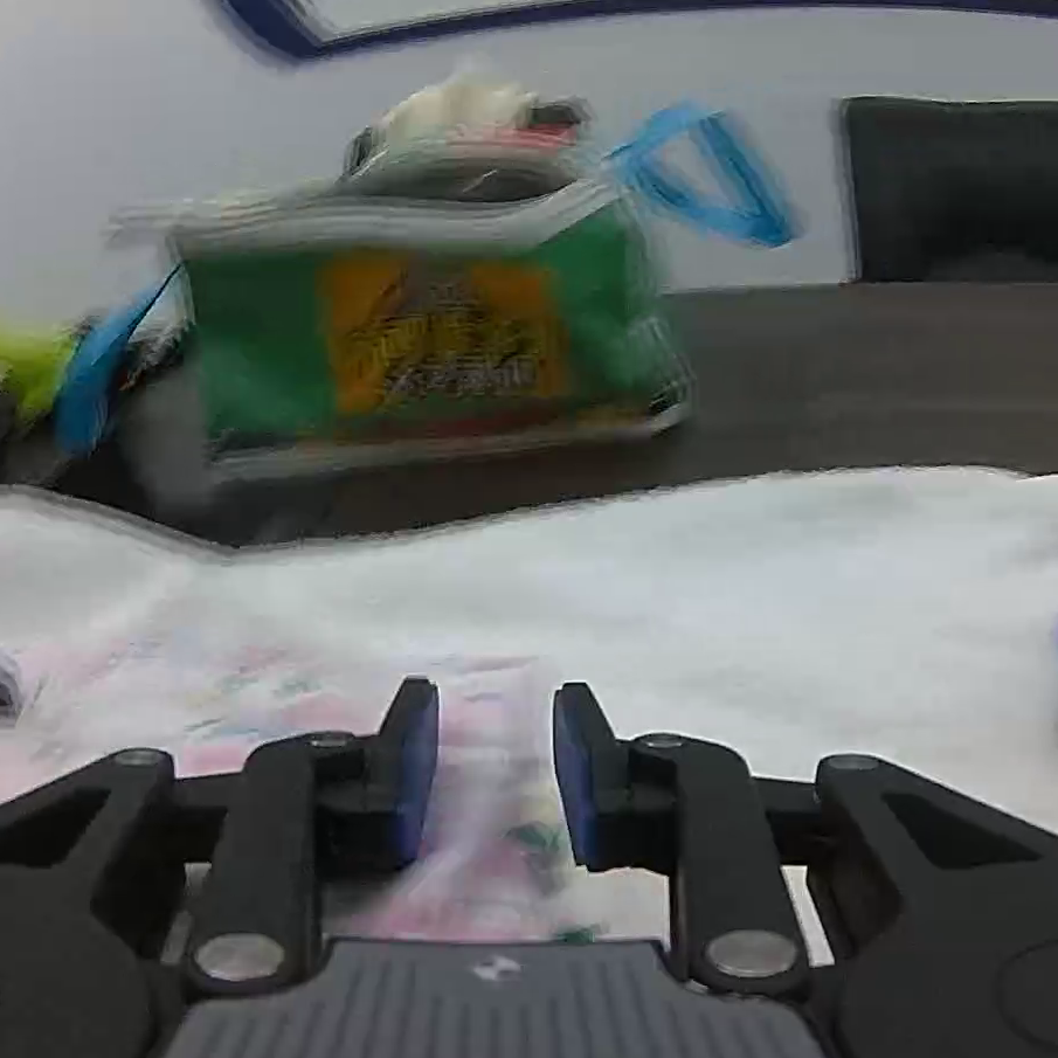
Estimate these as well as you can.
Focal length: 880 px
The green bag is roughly 160 mm across.
